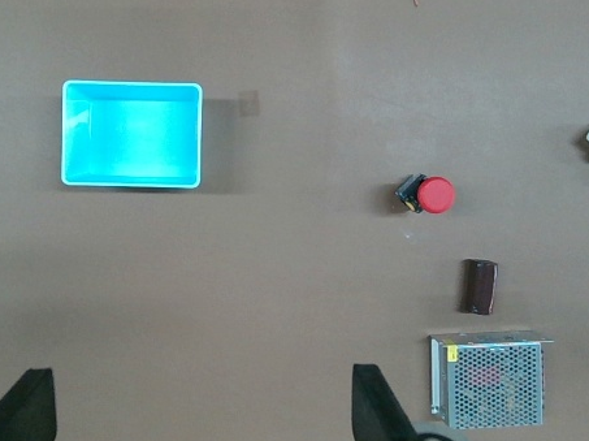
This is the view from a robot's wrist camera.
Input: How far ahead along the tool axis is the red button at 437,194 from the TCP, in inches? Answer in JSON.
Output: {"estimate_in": 14.2}
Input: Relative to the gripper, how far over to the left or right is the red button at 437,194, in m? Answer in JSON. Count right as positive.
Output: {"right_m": 0.216}
